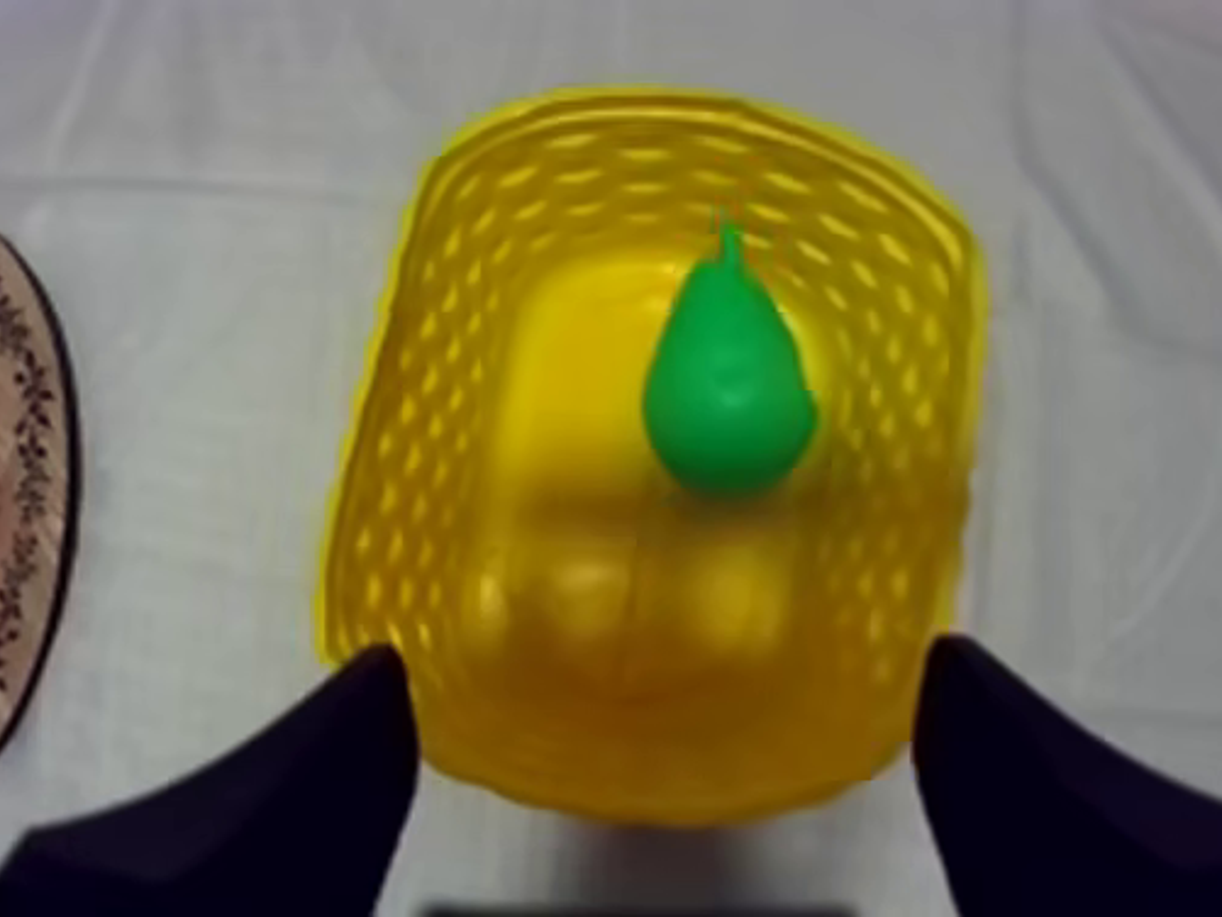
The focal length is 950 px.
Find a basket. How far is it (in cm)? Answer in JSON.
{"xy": [406, 513], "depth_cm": 28.4}
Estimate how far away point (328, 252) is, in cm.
35.9
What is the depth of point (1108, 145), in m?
0.394
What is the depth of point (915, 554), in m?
0.284
